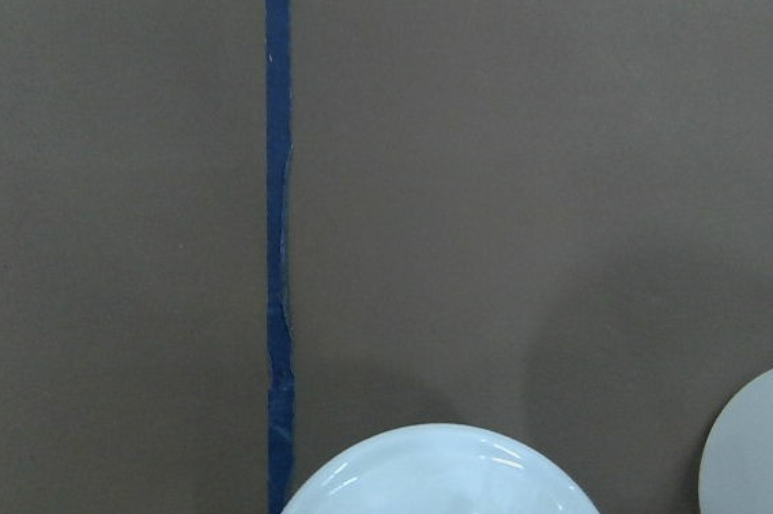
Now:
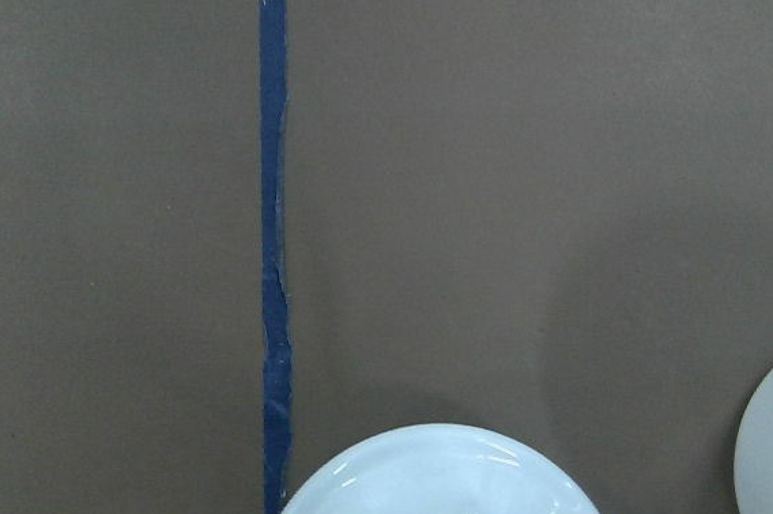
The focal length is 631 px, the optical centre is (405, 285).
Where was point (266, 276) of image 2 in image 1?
[271, 311]
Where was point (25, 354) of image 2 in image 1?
[45, 382]
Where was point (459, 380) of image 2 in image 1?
[449, 406]
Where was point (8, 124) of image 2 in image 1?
[31, 167]
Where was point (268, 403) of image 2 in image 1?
[273, 427]
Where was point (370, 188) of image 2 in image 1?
[368, 229]
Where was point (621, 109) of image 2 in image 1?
[596, 159]
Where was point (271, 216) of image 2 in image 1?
[276, 255]
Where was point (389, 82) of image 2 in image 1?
[386, 132]
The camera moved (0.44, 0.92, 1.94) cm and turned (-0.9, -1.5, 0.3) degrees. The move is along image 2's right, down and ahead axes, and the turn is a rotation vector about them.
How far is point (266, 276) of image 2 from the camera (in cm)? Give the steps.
Same point in image 1: (271, 311)
Lens distortion: small
Corrected for the turn = (271, 311) rotated by (0.9, 1.5, -0.3) degrees = (288, 302)
Disparity in y = 302 - 276 = 26 px
Pixels from centre = 302 - 285 = 17 px
Depth = (focal length × move down - pixels from centre × move ahead) / disparity = (631 × 0.92 - 17 × 1.94) / 26 = (580.52 - 32.98) / 26 = 547.54 / 26 = 21.1 cm
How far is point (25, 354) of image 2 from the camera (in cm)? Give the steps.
Same point in image 1: (45, 382)
Lens distortion: small
Corrected for the turn = (45, 382) rotated by (0.9, 1.5, -0.3) degrees = (68, 372)
Disparity in x = 68 - 25 = 43 px
Pixels from centre = 68 - 405 = -337 px
Depth = (focal length × move right - pixels from centre × move ahead) / disparity = (631 × 0.44 - (-337) × 1.94) / 43 = (277.64 - (-653.78)) / 43 = 931.42 / 43 = 21.7 cm
